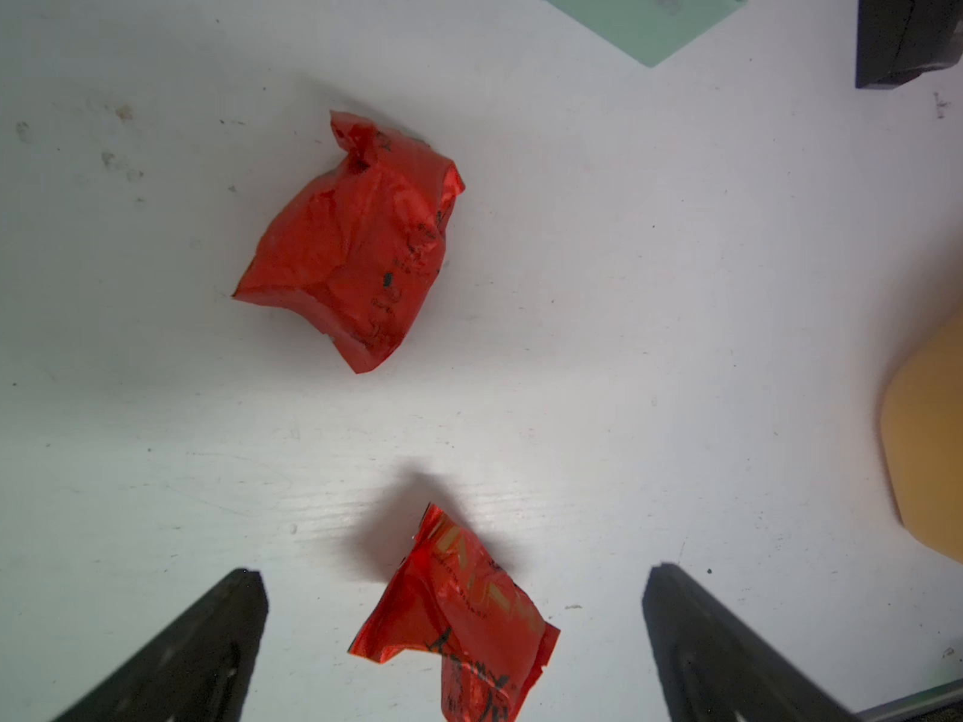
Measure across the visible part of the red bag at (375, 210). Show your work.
True size ≈ 6.7 cm
Opposite edges: (312, 323), (415, 140)
Apparent size = √((415 − 312)² + (323 − 140)²) = 210 px
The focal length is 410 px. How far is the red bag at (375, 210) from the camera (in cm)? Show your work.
Distance from the camera = focal length × true size ÷ apparent size = 410 × 6.7 ÷ 210 = 13.1 cm
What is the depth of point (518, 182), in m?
0.171
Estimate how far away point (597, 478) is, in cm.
20.3
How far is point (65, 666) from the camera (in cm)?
14.4
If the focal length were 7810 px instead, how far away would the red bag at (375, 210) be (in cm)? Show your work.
Distance from the camera = focal length × true size ÷ apparent size = 7810 × 6.7 ÷ 210 = 249.2 cm
